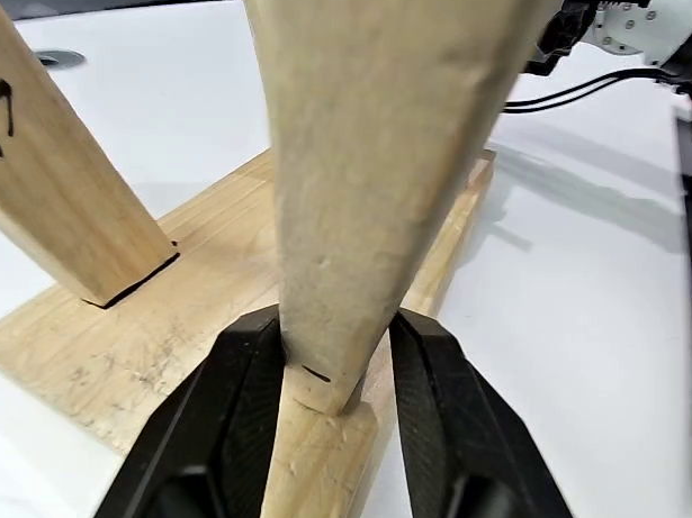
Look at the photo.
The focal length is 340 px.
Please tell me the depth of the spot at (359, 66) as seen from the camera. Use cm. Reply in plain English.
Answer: Relative to the camera, the spot at (359, 66) sits at a depth of 4.6 centimetres.
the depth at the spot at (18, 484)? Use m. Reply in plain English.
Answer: In camera coordinates, the spot at (18, 484) has a depth of 0.116 metres.
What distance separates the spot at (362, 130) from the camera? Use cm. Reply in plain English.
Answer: The spot at (362, 130) is at a depth of 5.1 centimetres.
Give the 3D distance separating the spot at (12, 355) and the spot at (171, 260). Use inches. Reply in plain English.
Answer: The direct distance between the spot at (12, 355) and the spot at (171, 260) works out to 2.8 inches.
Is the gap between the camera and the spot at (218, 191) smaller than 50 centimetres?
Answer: Yep.
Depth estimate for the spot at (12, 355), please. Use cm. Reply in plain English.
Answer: The spot at (12, 355) has a depth from the camera of 13.4 centimetres.
